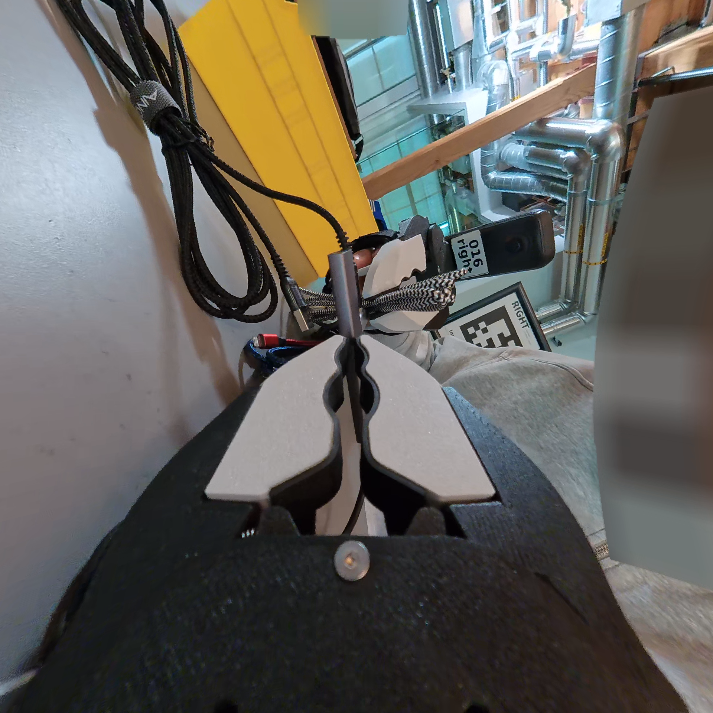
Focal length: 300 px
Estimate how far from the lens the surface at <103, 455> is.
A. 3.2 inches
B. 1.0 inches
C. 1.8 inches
A.
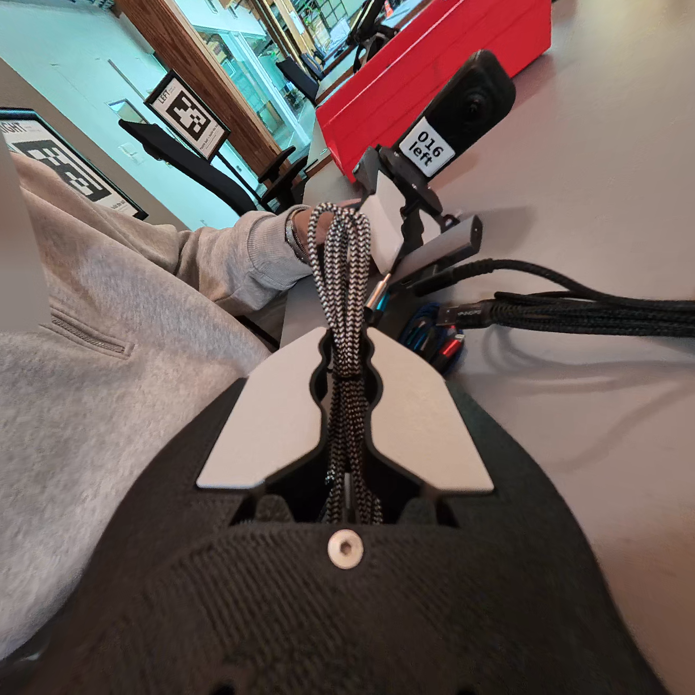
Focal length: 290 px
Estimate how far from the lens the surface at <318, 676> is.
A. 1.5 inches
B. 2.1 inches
A.
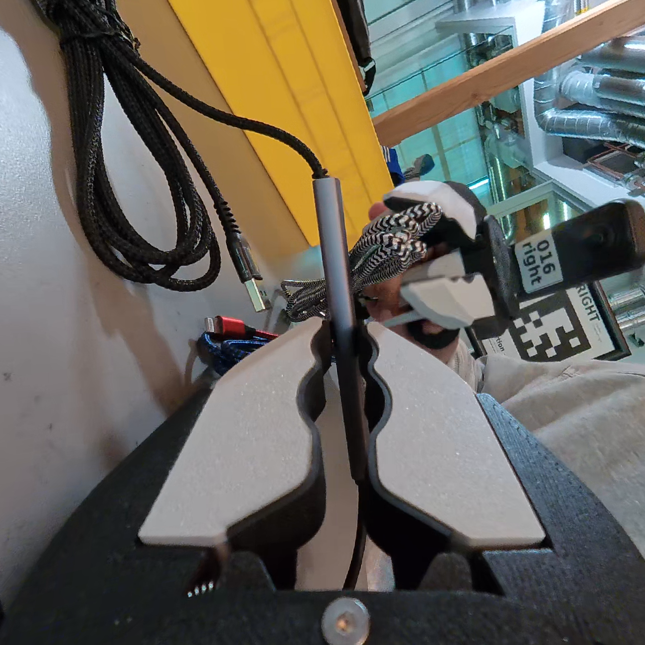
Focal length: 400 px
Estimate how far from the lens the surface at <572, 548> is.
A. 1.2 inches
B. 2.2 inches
B.
